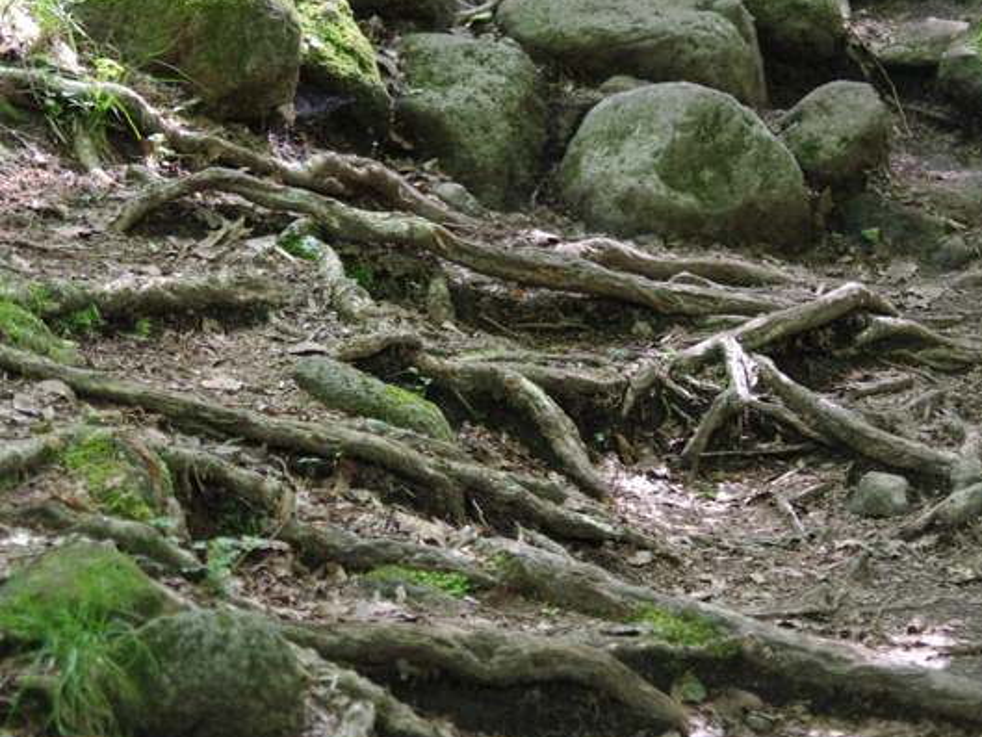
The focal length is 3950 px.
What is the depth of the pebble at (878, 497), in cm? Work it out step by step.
Endpoints: (852, 493), (915, 493)
Physical size ≈ 7.8 cm
Apparent size = 915 − 852 = 63 px
Distance = focal length × physical size ÷ apparent size = 3950 × 7.8 ÷ 63 = 489.0 cm
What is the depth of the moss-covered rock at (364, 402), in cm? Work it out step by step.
Endpoints: (293, 370), (452, 430)
Physical size ≈ 29.7 cm
Apparent size = √((452 − 293)² + (430 − 370)²) = 170 px
Distance = focal length × physical size ÷ apparent size = 3950 × 29.7 ÷ 170 = 690.1 cm
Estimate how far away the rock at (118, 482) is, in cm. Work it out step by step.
Endpoints: (56, 460), (176, 501)
Physical size ≈ 15.4 cm
Apparent size = √((176 − 56)² + (501 − 460)²) = 127 px
Distance = focal length × physical size ÷ apparent size = 3950 × 15.4 ÷ 127 = 479.0 cm
